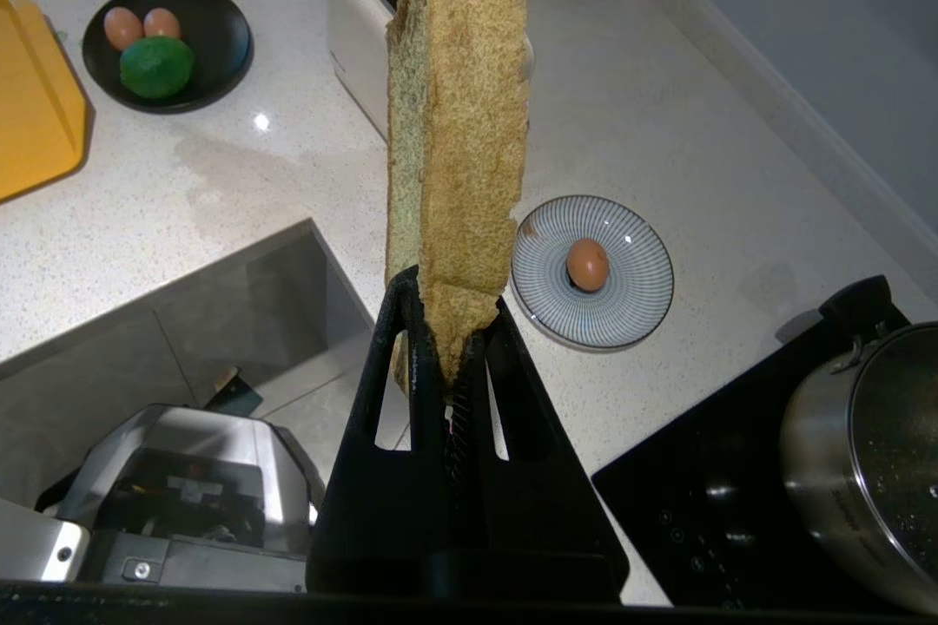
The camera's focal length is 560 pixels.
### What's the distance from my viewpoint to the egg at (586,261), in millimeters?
603 millimeters

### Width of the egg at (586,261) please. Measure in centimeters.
4.3 centimeters

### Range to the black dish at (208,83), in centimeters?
67.8 centimeters

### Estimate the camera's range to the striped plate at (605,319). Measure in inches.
24.2 inches

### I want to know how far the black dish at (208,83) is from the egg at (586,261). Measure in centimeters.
49.4 centimeters

